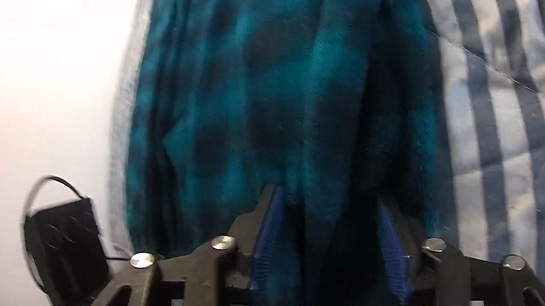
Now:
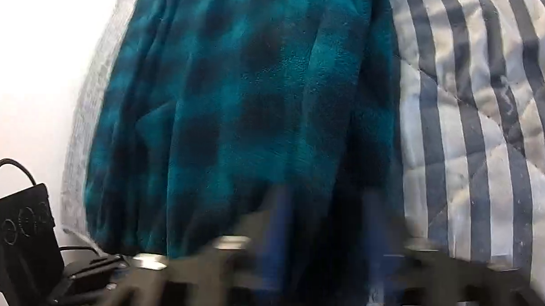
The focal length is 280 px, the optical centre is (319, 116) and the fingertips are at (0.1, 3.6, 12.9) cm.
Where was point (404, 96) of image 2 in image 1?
[447, 82]
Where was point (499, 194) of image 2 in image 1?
out of view
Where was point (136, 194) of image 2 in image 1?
[171, 215]
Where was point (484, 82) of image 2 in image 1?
[542, 56]
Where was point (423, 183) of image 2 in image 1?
[479, 189]
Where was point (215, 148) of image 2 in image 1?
[227, 156]
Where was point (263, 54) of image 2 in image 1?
[268, 48]
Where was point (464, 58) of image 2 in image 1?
[514, 27]
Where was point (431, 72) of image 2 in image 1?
[477, 49]
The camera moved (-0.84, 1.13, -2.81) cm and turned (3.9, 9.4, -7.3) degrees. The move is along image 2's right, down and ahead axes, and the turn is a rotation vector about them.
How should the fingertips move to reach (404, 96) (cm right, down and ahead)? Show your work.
Same point in image 1: (447, 82)
Lens distortion: small
With the camera's turn undone = (447, 82) rotated by (-3.9, -9.4, 7.3) degrees = (396, 115)
Shift in y = 115 − 96 = 19 px
Pixels from centre = 115 − 116 = -1 px
Depth = (focal length × move down − pixels from centre × move ahead) ÷ shift = (280 × 1.13 − (-1) × (-2.81)) ÷ 19 = (316.4 − 2.81) ÷ 19 = 313.59 ÷ 19 = 16.5 cm
Right of the camera = (x − centre x) × depth ÷ focal length = (404 − 319) × 16.5 ÷ 280 = 5.0 cm
Down from the camera = (y − centre y) × depth ÷ focal length = (96 − 116) × 16.5 ÷ 280 = -1.2 cm
Offset = (right, down, depth) − fingertips = (5.0, -1.2, 16.5) − (0.1, 3.6, 12.9) = (4.9, -4.8, 3.6) cm
Between the fingers? no
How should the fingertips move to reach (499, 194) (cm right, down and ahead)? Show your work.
Same point in image 1: out of view, so can't triangulate
Depth by eye ≈ 11.8 cm
Right of the camera ≈ 9.3 cm
Down from the camera ≈ 4.1 cm
Offset = (right, down, depth) − fingertips = (9.3, 4.1, 11.8) − (0.1, 3.6, 12.9) = (9.2, 0.5, -1.1) cm
Between the fingers? no
